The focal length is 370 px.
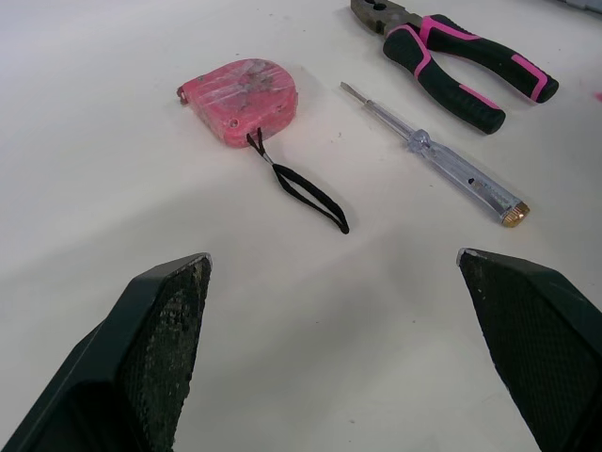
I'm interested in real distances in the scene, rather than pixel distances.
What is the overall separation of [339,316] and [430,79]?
0.494 ft

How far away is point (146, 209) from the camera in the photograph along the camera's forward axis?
17.9 centimetres

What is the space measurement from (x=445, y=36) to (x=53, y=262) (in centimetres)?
25.4

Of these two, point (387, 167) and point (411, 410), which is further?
point (387, 167)

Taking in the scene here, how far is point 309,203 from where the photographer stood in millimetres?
177

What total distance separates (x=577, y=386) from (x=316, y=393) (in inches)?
3.44

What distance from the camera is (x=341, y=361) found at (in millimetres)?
137

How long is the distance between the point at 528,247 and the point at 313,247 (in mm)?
93

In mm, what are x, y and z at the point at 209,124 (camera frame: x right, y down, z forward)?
(-53, -56, 205)

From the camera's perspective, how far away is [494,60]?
21.9 centimetres

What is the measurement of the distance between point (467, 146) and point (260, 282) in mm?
128

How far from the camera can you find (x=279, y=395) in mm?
128

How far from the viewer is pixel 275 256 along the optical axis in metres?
0.162

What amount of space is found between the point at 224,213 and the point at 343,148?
7.1 centimetres

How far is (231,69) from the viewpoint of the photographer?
21.5 centimetres

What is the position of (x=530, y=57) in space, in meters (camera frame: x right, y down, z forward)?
(0.143, -0.106, 0.231)

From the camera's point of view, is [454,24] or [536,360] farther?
[454,24]

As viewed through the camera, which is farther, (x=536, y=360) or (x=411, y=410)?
(x=411, y=410)

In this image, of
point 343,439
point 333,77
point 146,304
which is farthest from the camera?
point 333,77

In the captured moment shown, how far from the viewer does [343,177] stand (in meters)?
0.184

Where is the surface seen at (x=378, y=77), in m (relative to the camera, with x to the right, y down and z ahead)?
(0.046, -0.092, 0.227)

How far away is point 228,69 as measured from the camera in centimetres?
21.5

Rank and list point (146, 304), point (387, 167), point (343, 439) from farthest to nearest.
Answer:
point (387, 167)
point (343, 439)
point (146, 304)
